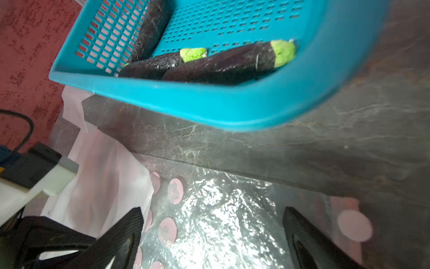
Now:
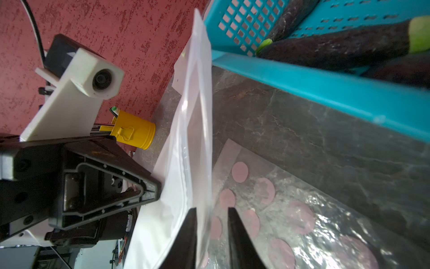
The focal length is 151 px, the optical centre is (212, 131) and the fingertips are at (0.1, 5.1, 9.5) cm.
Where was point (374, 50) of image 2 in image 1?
[169, 66]
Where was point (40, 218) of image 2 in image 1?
out of view
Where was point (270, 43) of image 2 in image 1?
[126, 65]
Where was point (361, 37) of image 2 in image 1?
[163, 59]
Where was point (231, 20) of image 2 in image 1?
[89, 50]
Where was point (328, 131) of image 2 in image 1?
[166, 119]
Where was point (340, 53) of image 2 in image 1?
[156, 69]
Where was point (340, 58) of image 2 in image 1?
[157, 72]
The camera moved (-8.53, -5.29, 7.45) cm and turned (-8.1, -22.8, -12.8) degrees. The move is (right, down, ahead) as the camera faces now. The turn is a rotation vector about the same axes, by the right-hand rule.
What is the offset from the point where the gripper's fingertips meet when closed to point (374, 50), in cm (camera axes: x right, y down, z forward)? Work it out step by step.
Match in image 1: (169, 66)
Lens distortion: small
With the camera's turn undone = (169, 66) rotated by (8.1, 22.8, 12.8) degrees = (248, 38)
Shift in x = 248 - 374 = -126 px
Pixels from centre = 248 - 212 = 36 px
Depth = (focal length · move right - pixels from centre · move ahead) / shift = (151 · (-8.53) - 36 · 7.45) / (-126) = (-1288.03 - 268.2) / (-126) = -1556.23 / (-126) = 12.4 cm
Right of the camera ≈ 13.4 cm
Down from the camera ≈ -6.2 cm
From the fingertips = (right, down, depth) - fingertips = (13.4, -6.2, 12.4) - (0.1, 5.1, 9.5) = (13.3, -11.3, 2.9) cm
If I closed now, would that point be between the fingertips? no
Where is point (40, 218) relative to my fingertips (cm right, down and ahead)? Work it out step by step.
Match in image 1: out of view, so can't triangulate
Depth ≈ 11.9 cm
Right of the camera ≈ -13.6 cm
Down from the camera ≈ 6.4 cm
From the fingertips = (right, down, depth) - fingertips = (-13.6, 6.4, 11.9) - (0.1, 5.1, 9.5) = (-13.7, 1.3, 2.4) cm
If I closed now, would that point be between the fingertips? no
